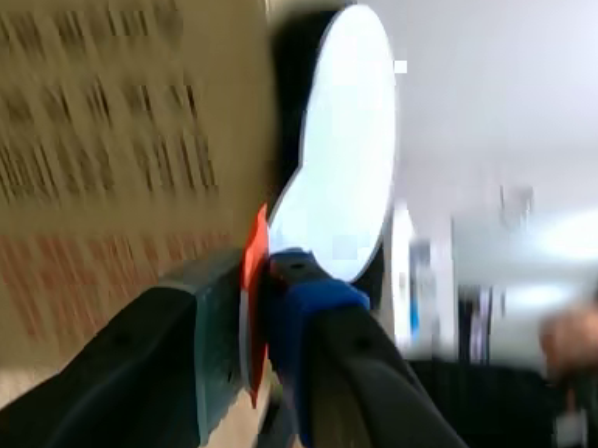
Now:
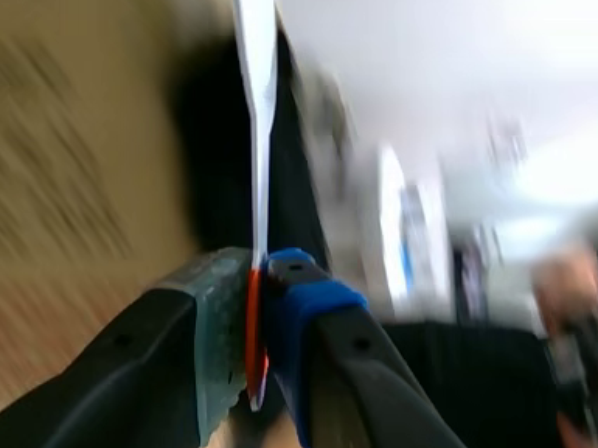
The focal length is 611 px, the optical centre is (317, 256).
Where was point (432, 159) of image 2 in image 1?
[443, 215]
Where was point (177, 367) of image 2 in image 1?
on the gripper
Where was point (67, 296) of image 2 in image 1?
[154, 249]
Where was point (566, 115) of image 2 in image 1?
[576, 178]
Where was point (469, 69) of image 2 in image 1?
[483, 128]
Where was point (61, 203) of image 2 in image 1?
[164, 153]
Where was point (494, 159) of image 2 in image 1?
[505, 217]
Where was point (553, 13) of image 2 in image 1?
[567, 78]
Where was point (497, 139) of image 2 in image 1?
[508, 198]
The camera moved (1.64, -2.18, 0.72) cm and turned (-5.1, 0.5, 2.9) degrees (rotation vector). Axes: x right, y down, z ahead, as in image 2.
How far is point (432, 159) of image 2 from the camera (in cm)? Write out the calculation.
Same point in image 1: (443, 215)
Lens distortion: small
With the camera's turn undone = (443, 215) rotated by (5.1, -0.5, -2.9) degrees = (435, 154)
Disparity in y = 154 - 159 = -5 px, too small to triangulate
Depth ≈ 247.4 cm
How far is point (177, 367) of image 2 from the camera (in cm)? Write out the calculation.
Same point in image 1: it moves with the camera, so can't triangulate
Depth ≈ 8.8 cm
